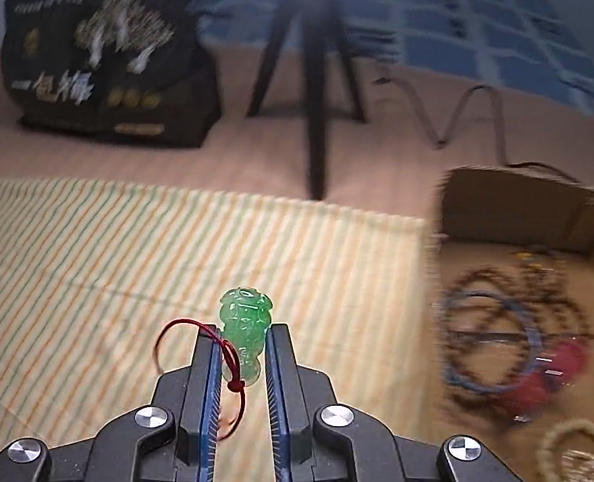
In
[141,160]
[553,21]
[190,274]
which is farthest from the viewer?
[553,21]

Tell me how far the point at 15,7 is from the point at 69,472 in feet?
1.47

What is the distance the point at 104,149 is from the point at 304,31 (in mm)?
223

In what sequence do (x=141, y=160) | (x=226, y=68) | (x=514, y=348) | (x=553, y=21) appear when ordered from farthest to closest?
(x=553, y=21)
(x=226, y=68)
(x=141, y=160)
(x=514, y=348)

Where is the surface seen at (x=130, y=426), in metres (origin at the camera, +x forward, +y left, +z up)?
(0.073, 0.032, -0.038)

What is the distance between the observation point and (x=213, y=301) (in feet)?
0.85

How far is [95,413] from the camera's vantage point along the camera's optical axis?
207mm

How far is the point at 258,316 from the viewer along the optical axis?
0.13 meters

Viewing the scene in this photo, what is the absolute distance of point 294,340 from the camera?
9.62 inches

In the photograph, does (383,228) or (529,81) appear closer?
(383,228)

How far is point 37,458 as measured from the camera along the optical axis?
0.06 m

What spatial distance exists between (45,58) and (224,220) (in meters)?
0.25

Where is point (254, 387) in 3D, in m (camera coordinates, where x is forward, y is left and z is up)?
(0.225, 0.022, -0.083)

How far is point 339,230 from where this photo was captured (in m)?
0.30

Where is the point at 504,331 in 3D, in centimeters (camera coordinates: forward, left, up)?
(24.2, -13.6, -5.8)

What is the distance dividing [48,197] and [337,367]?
0.28 m

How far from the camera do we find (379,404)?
0.720ft

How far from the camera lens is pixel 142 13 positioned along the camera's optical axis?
0.971 ft

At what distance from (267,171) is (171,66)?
0.396 ft

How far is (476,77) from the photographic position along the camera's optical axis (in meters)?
0.49

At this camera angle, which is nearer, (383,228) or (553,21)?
(383,228)

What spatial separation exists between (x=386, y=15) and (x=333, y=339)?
23.94 inches

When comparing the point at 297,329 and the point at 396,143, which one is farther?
the point at 396,143
